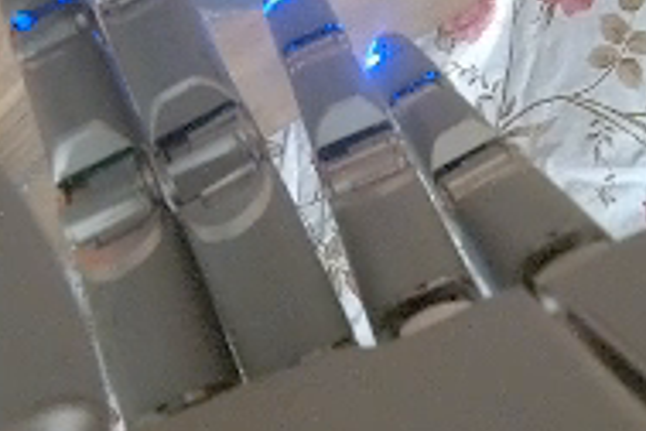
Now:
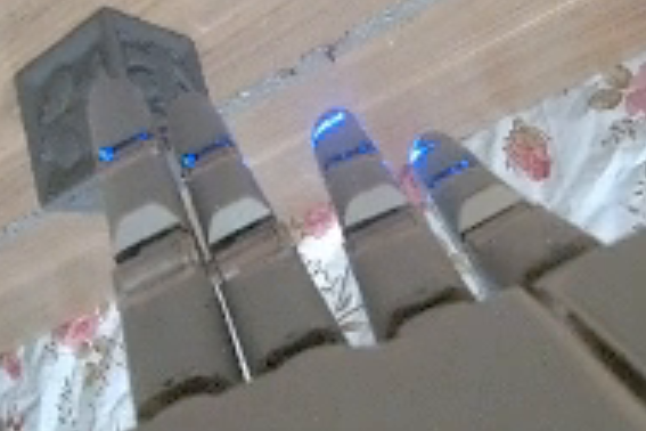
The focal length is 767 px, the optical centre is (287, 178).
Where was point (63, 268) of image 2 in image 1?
hidden
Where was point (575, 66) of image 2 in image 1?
out of view
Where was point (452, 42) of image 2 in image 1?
out of view
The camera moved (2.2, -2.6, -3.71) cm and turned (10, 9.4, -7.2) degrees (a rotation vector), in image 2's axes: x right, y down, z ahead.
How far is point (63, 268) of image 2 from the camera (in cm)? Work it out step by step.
Same point in image 1: hidden, so can't triangulate
Depth ≈ 58.6 cm
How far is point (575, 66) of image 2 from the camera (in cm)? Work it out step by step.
Same point in image 1: out of view, so can't triangulate
Depth ≈ 53.1 cm
